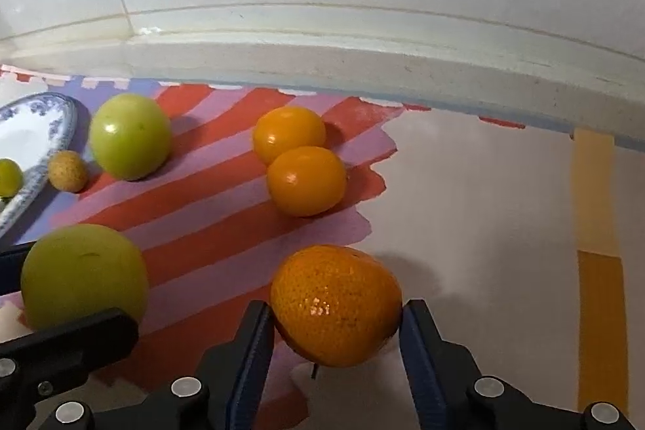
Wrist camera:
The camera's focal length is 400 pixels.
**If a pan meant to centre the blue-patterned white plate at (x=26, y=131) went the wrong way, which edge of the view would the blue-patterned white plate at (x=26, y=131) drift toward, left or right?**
Left

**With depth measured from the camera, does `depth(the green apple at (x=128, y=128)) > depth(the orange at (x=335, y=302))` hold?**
Yes

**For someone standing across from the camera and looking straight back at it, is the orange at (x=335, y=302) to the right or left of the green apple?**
Left

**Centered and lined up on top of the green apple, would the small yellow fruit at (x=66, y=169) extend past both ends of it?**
No

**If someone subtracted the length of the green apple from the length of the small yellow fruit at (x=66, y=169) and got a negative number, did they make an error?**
No

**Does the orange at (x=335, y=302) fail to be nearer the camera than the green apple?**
No

